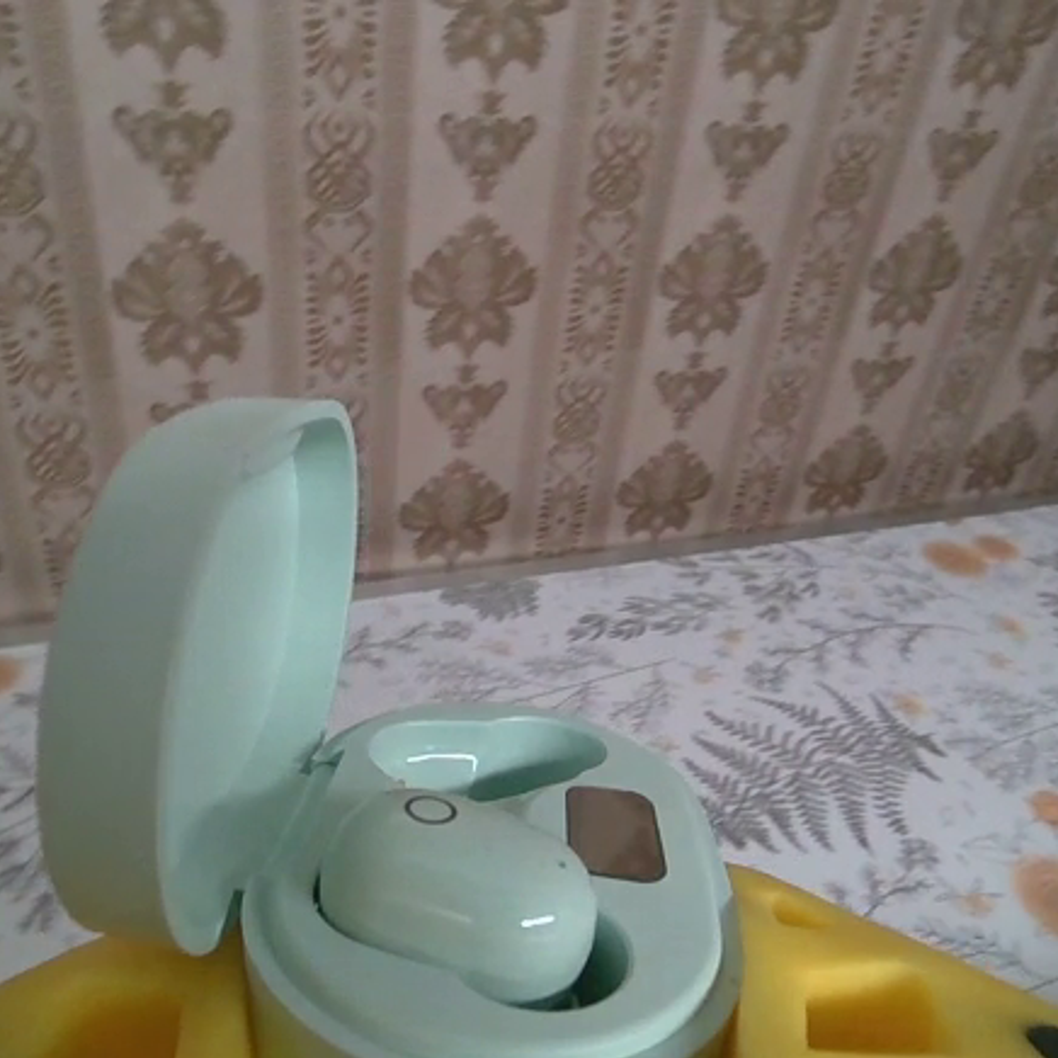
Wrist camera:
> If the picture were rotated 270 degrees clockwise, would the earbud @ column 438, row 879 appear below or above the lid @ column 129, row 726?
above
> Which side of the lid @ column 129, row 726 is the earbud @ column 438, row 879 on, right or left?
right
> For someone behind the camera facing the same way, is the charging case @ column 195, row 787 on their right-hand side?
no
